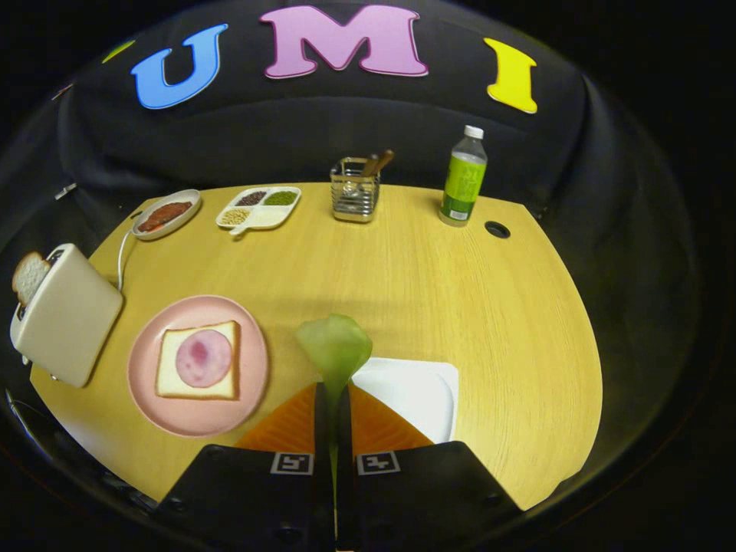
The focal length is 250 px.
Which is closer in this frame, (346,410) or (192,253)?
(346,410)

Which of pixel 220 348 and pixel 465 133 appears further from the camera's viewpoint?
pixel 465 133

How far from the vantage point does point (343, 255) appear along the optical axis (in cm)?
39.2

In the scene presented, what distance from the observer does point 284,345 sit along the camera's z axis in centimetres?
28.0

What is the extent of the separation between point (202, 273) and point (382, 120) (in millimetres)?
534

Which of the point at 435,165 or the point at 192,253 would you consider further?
the point at 435,165

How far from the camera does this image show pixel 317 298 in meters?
0.332

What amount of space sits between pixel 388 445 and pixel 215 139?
75.7cm

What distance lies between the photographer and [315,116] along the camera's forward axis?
465 mm

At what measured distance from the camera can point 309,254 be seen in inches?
15.51

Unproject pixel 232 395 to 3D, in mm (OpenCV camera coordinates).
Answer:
(-136, 142, 205)

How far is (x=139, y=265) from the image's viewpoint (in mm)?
360

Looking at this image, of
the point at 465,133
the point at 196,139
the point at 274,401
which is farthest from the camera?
the point at 196,139

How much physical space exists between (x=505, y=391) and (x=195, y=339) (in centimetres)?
37.7

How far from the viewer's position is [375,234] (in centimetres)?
43.1

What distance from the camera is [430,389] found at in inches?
9.42

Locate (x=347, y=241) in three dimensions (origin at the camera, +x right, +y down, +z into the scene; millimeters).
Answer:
(-33, -68, 419)

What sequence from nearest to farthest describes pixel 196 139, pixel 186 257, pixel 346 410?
pixel 346 410, pixel 186 257, pixel 196 139

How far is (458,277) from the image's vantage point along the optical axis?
364 millimetres

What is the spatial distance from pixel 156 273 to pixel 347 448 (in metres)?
0.479

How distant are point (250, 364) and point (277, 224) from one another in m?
0.294

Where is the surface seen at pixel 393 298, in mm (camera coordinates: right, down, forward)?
(35, 34, 335)

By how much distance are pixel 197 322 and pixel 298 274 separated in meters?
0.168
